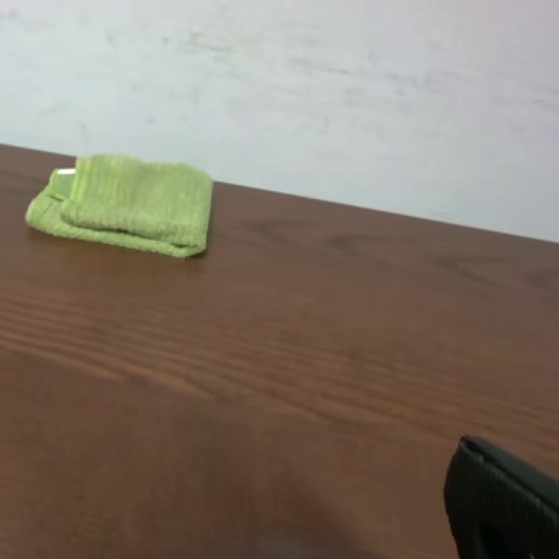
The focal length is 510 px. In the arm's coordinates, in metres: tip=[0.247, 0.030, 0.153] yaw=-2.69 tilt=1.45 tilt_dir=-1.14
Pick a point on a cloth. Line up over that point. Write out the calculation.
Cloth: pixel (132, 202)
Where the gripper would land: below the picture
Error right in the picture ≈ -0.061 m
Error up in the picture ≈ 0.382 m
Picture right, in the arm's axes = (cos(yaw), sin(yaw)) = (cos(-2.69), sin(-2.69)) = (-0.900, -0.436)
Picture up, in the arm's axes = (-sin(yaw), cos(yaw)) = (0.436, -0.900)
Move = error right * picture right + error up * picture up = -0.061 * (-0.900, -0.436) + 0.382 * (0.436, -0.900) = (0.221, -0.317) m
Goal = tip + move = (0.247, 0.030) + (0.221, -0.317) = (0.468, -0.287) m
Length of the move = sqrt(0.221^2 + (-0.317)^2) = 0.386 m
Lined up to begin with (within 0.02 m)? 0.386 >= 0.02, so no
